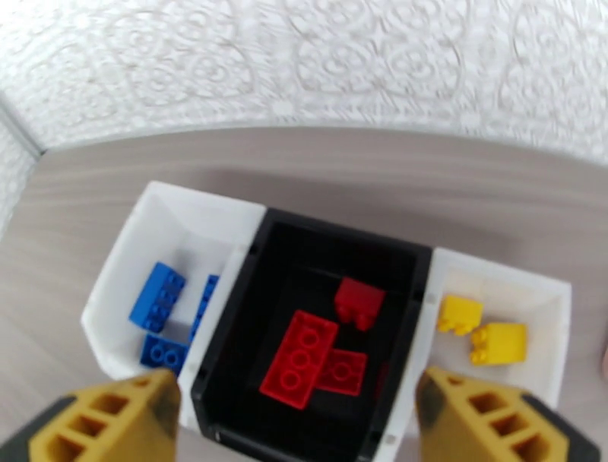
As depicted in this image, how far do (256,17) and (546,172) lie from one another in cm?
38.6

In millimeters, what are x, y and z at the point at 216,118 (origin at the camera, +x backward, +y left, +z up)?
(-423, 120, 165)

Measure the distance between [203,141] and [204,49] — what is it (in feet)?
0.411

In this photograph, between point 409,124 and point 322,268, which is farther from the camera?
point 409,124

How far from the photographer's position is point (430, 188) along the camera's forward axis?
308 mm

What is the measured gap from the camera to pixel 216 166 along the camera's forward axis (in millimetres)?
365

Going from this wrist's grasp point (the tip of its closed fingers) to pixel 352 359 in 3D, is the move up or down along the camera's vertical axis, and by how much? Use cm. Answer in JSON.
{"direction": "down", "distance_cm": 4.4}

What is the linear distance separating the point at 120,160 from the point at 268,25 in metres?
0.291

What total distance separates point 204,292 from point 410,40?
1.043 feet

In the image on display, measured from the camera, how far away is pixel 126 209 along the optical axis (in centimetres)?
36.1

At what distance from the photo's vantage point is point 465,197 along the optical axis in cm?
29.7

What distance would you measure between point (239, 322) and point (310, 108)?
0.943 feet

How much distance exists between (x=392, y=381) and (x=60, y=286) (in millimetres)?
406

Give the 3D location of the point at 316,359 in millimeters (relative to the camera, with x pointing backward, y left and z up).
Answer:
(-209, -11, -87)

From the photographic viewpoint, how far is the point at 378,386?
0.672 feet

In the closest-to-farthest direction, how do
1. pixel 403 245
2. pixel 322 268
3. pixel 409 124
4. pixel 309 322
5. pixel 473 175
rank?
pixel 403 245, pixel 309 322, pixel 322 268, pixel 473 175, pixel 409 124

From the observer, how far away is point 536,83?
254mm

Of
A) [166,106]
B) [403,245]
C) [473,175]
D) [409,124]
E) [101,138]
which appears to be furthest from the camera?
[101,138]

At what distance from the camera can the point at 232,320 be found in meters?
0.194

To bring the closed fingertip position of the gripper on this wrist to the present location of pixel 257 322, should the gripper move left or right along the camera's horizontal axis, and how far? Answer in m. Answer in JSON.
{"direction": "left", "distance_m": 0.035}

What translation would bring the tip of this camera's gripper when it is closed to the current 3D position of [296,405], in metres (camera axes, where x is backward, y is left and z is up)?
(-0.101, 0.005, -0.066)

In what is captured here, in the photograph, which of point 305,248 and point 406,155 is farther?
point 406,155

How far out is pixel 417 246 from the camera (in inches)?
7.76

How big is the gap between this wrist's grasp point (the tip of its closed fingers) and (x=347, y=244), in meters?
0.135

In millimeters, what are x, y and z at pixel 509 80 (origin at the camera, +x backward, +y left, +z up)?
(-267, -241, 178)

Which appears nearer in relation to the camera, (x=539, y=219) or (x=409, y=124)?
(x=539, y=219)

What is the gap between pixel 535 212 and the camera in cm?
27.5
